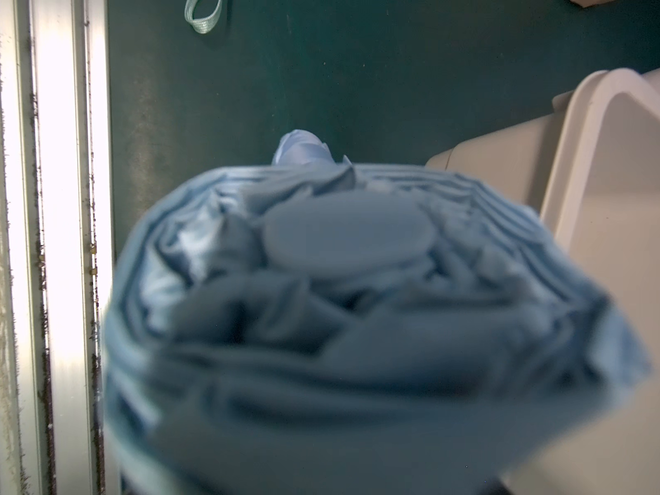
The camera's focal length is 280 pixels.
Depth check: which is nearer the camera, point (559, 468) or point (150, 181)? Reply in plain English.
Answer: Between point (559, 468) and point (150, 181), the lens is nearest to point (150, 181).
Distance of point (52, 164) from camera < 9 centimeters? (Y/N)
Answer: N.
Give me the depth of point (614, 174). (Unit: centimeters) A rough figure will do. Reply in plain English.
Answer: Looking through the camera, point (614, 174) is about 25 centimeters away.
Find the distance between point (16, 20) and the camera. (Unit: centimeters) A rough figure will do. Reply in plain English.
Answer: The depth at point (16, 20) is 15 centimeters.
How long would a straight line from point (150, 181) to point (614, 174) be? (Unit: centimeters) A rough figure will do. Reply in plain English.
Answer: Point (150, 181) and point (614, 174) sit about 37 centimeters from each other.
